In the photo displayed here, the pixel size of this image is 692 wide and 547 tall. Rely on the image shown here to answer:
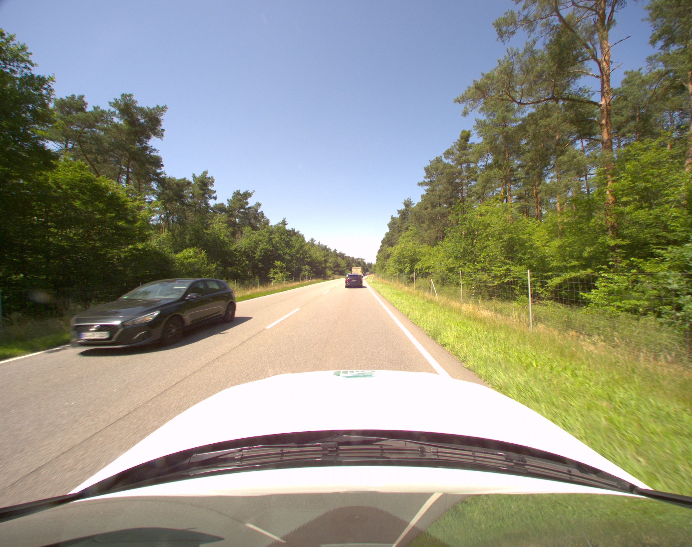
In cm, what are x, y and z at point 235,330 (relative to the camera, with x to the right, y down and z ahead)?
(-315, 158, 705)

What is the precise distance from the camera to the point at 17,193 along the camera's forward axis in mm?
12718

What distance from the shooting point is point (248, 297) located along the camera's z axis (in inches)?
395

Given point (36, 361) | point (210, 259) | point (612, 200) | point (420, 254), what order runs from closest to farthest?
point (36, 361) < point (612, 200) < point (210, 259) < point (420, 254)

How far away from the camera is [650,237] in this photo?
11.2m

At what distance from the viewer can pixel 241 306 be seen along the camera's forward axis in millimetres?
9150

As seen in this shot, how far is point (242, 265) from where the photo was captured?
4141cm

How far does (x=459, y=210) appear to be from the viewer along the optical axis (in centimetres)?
1971

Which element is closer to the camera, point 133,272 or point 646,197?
point 646,197

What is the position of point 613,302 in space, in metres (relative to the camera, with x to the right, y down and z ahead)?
(9.51, 1.09, 9.39)

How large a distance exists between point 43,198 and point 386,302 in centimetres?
1845

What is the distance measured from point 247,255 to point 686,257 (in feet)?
138

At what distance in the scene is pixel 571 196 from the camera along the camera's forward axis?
39.8ft

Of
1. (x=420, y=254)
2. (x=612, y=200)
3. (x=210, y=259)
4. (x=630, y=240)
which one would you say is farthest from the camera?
(x=420, y=254)

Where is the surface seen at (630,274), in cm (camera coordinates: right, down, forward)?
(1212, 10, 1122)

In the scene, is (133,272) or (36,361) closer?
(36,361)

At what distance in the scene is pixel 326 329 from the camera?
7.15m

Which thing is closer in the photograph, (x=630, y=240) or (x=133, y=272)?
(x=630, y=240)

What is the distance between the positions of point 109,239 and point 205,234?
61.1 feet

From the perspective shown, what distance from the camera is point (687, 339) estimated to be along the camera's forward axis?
20.0 feet

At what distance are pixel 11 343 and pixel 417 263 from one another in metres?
34.8

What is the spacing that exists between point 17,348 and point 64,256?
601 inches

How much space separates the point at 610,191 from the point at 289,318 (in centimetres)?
1531
